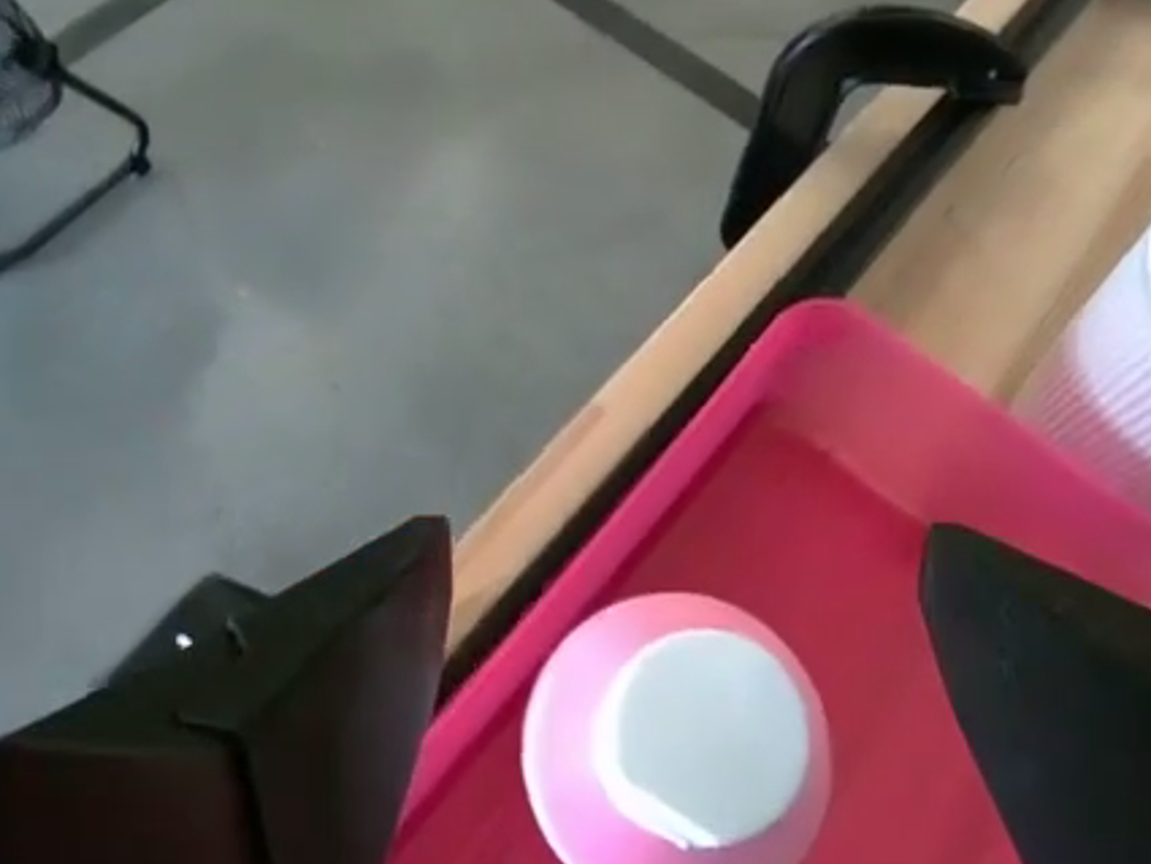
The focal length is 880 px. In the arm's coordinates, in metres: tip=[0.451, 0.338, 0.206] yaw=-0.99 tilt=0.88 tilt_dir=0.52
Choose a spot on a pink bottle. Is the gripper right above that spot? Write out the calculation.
Pink bottle: pixel (681, 746)
Spot straight below the gripper: (682, 604)
Error right in the image: about -0.001 m
Error up in the image: about -0.018 m
Image right, in the arm's axes = (cos(yaw), sin(yaw)) = (cos(-0.99), sin(-0.99)) = (0.549, -0.836)
Image up, in the arm's axes = (-sin(yaw), cos(yaw)) = (0.836, 0.549)
Move = error right * image right + error up * image up = -0.001 * (0.549, -0.836) + (-0.018) * (0.836, 0.549) = (-0.016, -0.009) m
New position = tip + move = (0.451, 0.338) + (-0.016, -0.009) = (0.435, 0.329) m
Length of the move = sqrt((-0.016)^2 + (-0.009)^2) = 0.018 m
Lined up (within 0.02 m)? 0.018 < 0.02, so yes
